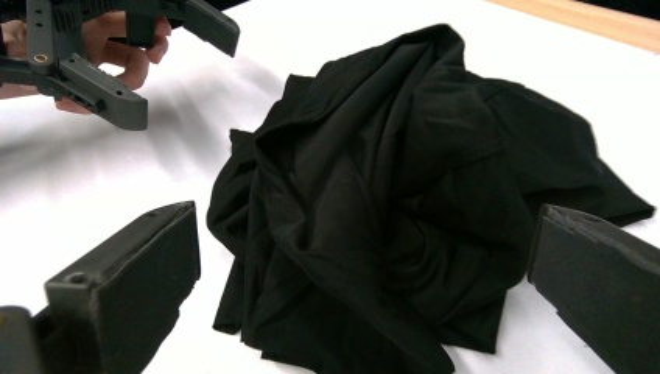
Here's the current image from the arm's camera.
> Tell me how far it is between the point at 466,340 and the point at 210,326.
A. 17 centimeters
B. 8 centimeters
C. 12 centimeters
C
> Depth-wise, which is further back, the point at 638,70 or the point at 365,173?
A. the point at 638,70
B. the point at 365,173
A
> What's the depth to the point at 243,28?
A. 19 centimeters
B. 39 centimeters
C. 10 centimeters
D. 5 centimeters
B
> What depth would a depth sensor at the camera report for the point at 175,148?
A. 8 centimeters
B. 27 centimeters
C. 5 centimeters
D. 15 centimeters
B
> depth from camera for the point at 210,326
A. 36 centimeters
B. 17 centimeters
B
> For this image, determine the depth of the point at 466,340.
A. 14 centimeters
B. 28 centimeters
A
